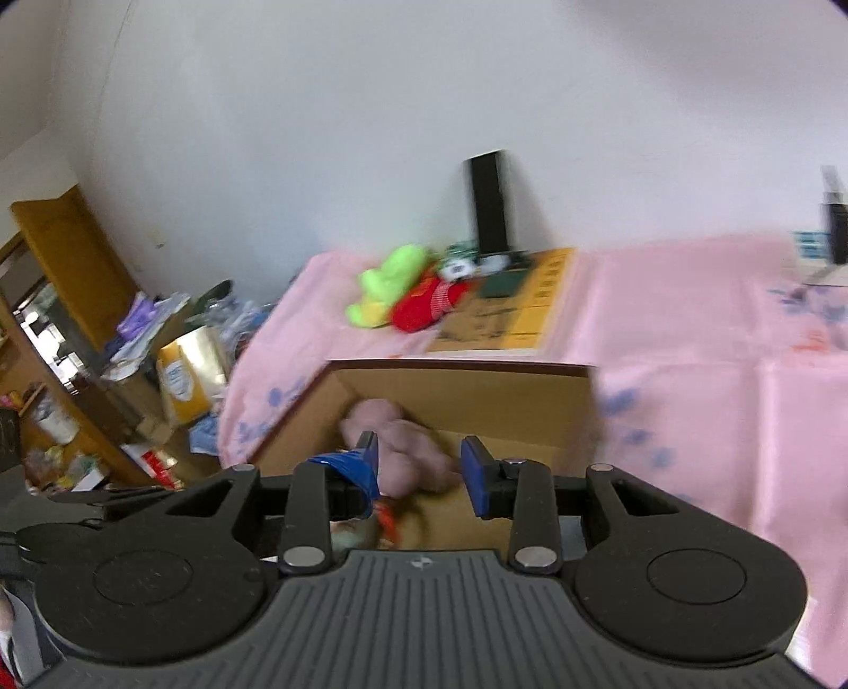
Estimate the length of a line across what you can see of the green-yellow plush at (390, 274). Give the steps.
Real size ≈ 18.2 cm
Edges: (354, 325), (412, 244)
Size in pixels = √((412 - 354)² + (325 - 244)²) = 100 px
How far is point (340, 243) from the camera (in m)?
0.853
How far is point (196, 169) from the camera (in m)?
0.897
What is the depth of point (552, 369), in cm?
28.4
